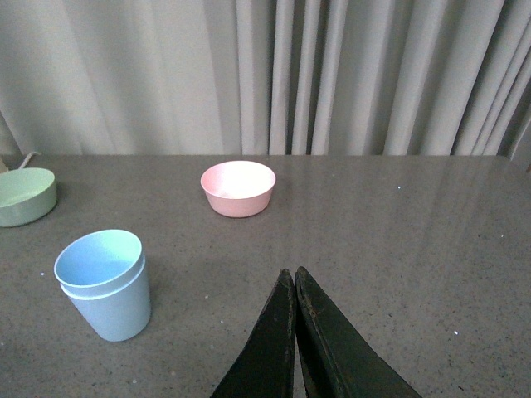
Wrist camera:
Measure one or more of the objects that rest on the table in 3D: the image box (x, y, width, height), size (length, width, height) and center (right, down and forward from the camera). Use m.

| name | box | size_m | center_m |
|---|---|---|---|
| light blue cup | [54, 230, 97, 112] | [0.076, 0.075, 0.094] | [-0.156, 0.093, 0.334] |

